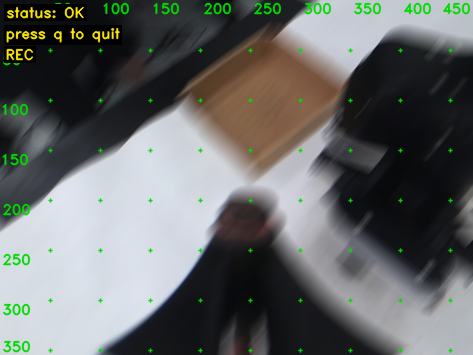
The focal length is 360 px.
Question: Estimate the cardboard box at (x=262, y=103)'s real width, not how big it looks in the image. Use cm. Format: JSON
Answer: {"answer_cm": 16.3}

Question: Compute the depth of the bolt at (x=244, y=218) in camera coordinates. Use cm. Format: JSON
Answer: {"answer_cm": 10.4}

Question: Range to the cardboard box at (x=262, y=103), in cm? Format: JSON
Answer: {"answer_cm": 50.0}

